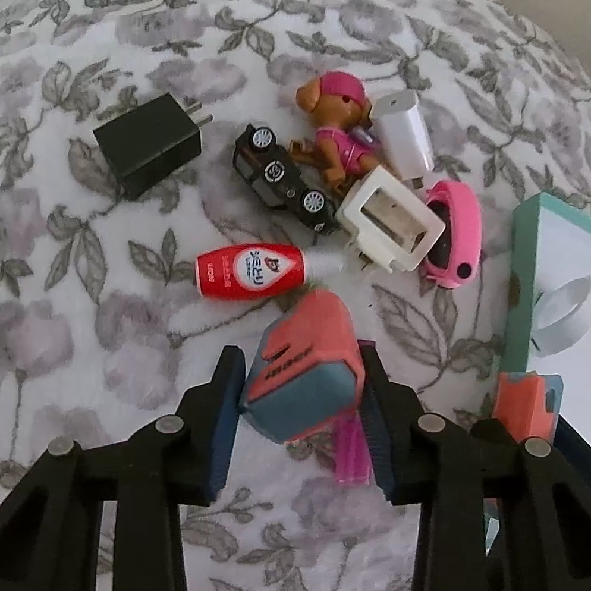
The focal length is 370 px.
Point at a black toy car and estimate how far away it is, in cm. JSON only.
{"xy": [285, 181], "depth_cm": 17.8}
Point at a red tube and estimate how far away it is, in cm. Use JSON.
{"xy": [252, 273], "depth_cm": 17.4}
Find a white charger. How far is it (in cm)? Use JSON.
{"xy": [404, 137], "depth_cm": 18.5}
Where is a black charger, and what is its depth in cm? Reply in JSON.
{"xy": [148, 145], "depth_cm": 17.6}
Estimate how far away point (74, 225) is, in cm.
18.4
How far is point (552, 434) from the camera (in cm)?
12.2
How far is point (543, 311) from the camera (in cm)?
19.5
